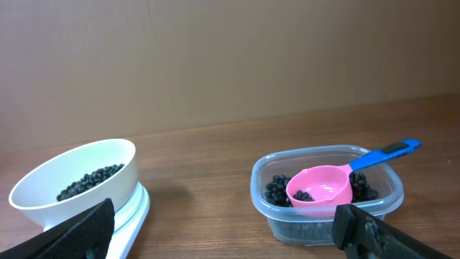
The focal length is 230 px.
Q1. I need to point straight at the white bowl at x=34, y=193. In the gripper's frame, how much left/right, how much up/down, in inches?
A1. left by 11.2, down by 6.1

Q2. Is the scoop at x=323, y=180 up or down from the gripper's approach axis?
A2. down

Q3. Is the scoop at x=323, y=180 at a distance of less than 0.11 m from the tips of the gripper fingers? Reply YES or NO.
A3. NO.

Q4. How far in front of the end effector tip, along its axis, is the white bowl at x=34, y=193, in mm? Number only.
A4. 195

